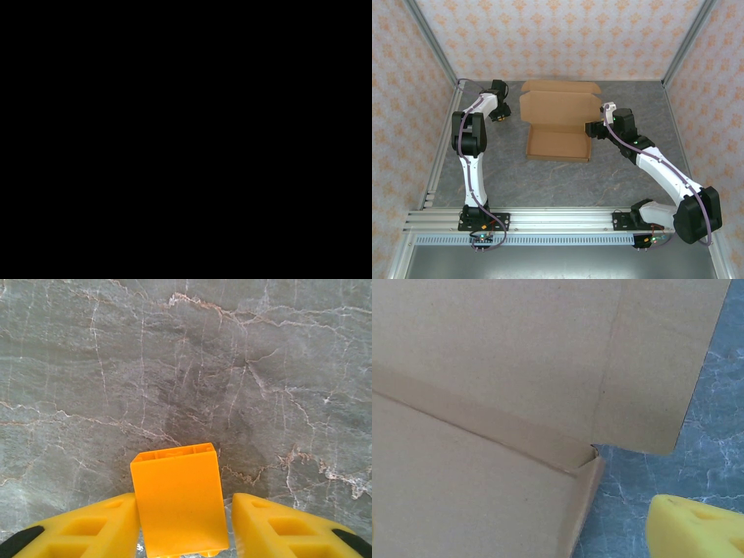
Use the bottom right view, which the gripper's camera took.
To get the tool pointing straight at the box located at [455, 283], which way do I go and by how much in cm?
3.3 centimetres left and 1.6 centimetres up should do it.
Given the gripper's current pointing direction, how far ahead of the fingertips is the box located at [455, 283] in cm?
It's 16.5 centimetres.
